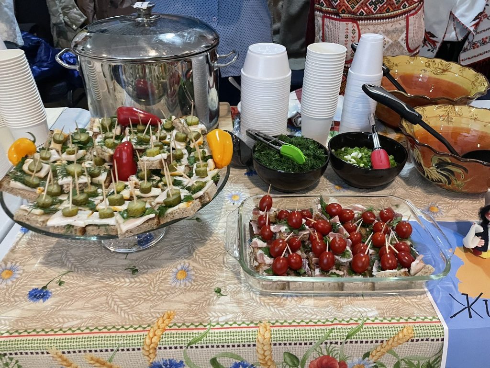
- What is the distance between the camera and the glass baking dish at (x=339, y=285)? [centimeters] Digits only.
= 83.5
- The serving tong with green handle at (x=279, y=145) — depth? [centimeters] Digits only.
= 108.1
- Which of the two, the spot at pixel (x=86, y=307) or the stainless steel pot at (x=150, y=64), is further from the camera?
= stainless steel pot at (x=150, y=64)
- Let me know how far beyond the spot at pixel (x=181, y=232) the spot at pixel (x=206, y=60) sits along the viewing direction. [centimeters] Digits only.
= 17.5
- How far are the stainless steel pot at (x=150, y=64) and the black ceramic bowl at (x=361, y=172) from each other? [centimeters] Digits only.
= 48.7
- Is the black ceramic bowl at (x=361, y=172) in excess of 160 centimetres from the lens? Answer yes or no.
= no
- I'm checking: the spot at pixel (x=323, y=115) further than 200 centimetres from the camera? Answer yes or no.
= no
